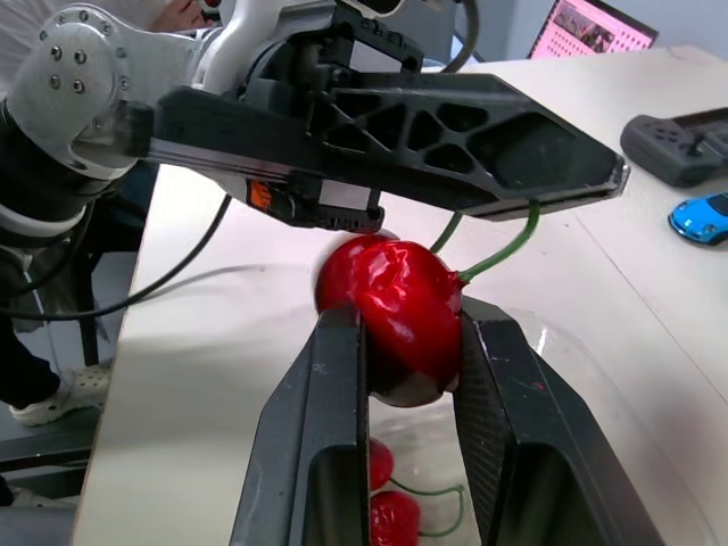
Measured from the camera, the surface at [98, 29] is 176 millimeters away.
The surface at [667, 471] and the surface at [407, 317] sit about 257 millimeters from each other.
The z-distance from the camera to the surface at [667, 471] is 250 millimeters.
